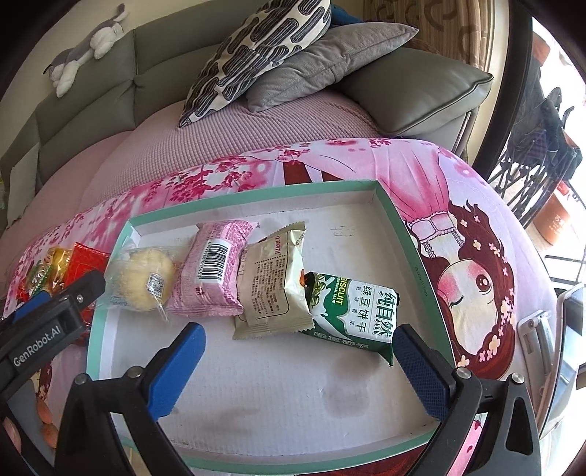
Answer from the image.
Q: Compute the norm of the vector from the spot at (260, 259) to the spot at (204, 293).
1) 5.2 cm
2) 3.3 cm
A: 1)
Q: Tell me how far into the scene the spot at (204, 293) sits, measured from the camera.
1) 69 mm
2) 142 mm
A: 2)
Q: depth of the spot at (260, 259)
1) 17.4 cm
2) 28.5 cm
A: 1)
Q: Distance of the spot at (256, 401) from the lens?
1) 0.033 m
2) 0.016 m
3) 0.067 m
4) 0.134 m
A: 4)
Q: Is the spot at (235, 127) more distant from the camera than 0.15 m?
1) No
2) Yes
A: 2)
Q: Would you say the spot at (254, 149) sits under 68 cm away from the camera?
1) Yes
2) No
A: 1)
